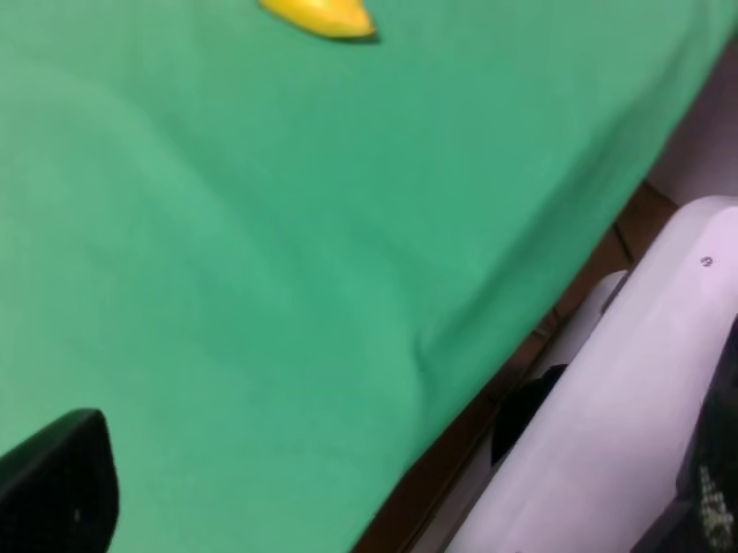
### Which one is more distant from the lens: the spot at (283, 128) or the spot at (256, 512)?
spot at (283, 128)

### how far behind the spot at (167, 398), depth-wise, is the spot at (58, 159)? (in inches) Number only.
2.2

### Judge whether the spot at (313, 313) lies more than 30 inches away from the camera. Write 1 for yes and 0 for no.
0

### The spot at (58, 159) is how far from the spot at (183, 324)? (in inches) Number only.
4.8

### So how far away from us is the spot at (246, 438) in this picture? (in inches) Number only.
12.4

### Checking: how far is the spot at (183, 324) from my camera right now? (in inches) Number only.
13.3

